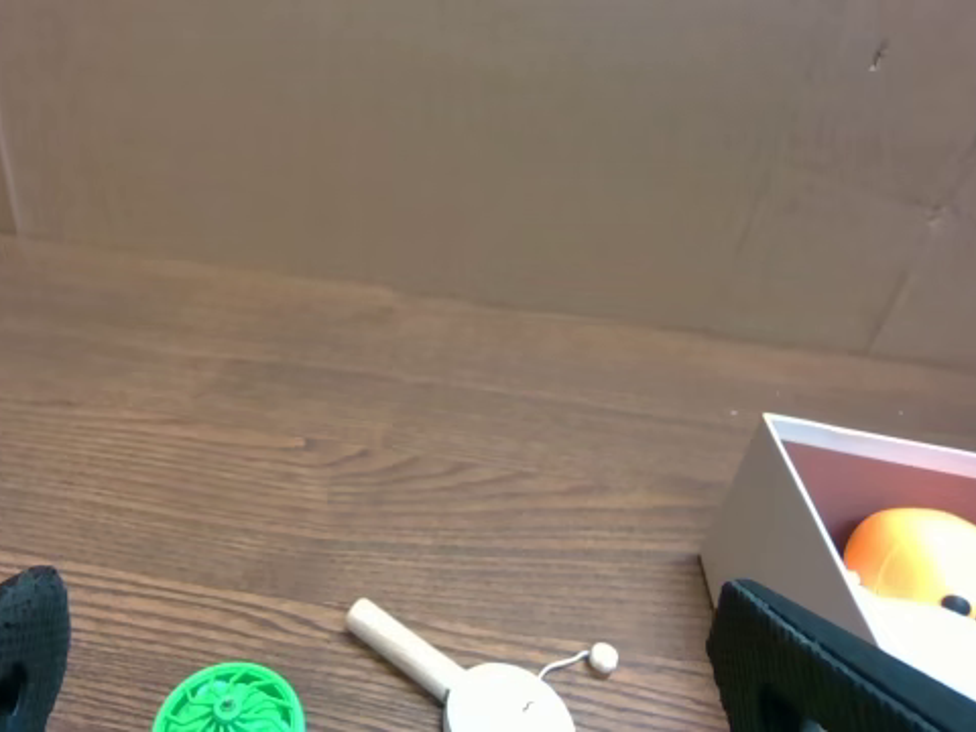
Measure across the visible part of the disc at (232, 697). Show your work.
True size ≈ 4.4 cm
Endpoints: (169, 697), (295, 697)
Size in the image = 295 - 169 = 126 px
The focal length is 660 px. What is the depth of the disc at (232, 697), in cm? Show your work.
Distance from the camera = focal length × true size / size in the image = 660 × 4.4 / 126 = 23.0 cm
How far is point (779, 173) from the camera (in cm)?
53.5
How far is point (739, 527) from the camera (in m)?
0.31
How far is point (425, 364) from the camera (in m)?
0.51
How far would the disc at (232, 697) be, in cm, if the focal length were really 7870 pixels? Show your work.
Distance from the camera = focal length × true size / size in the image = 7870 × 4.4 / 126 = 274.8 cm
